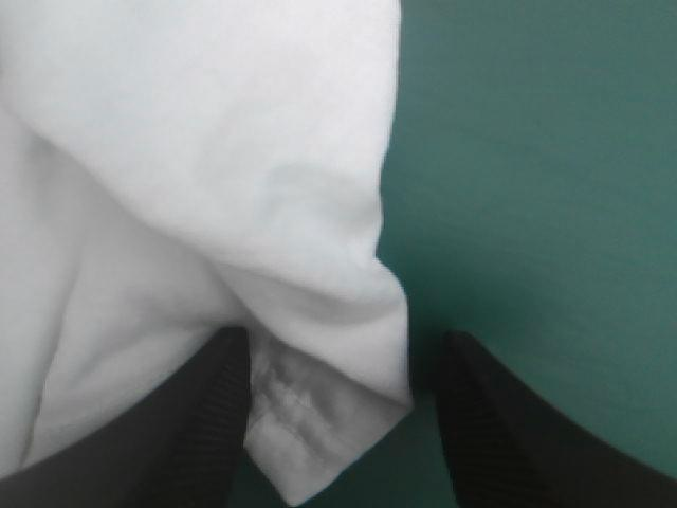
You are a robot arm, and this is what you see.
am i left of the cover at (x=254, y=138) no
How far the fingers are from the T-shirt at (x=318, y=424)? I'd put it at 1.5 cm.
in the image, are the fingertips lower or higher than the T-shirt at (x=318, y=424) The fingertips are higher in the image.
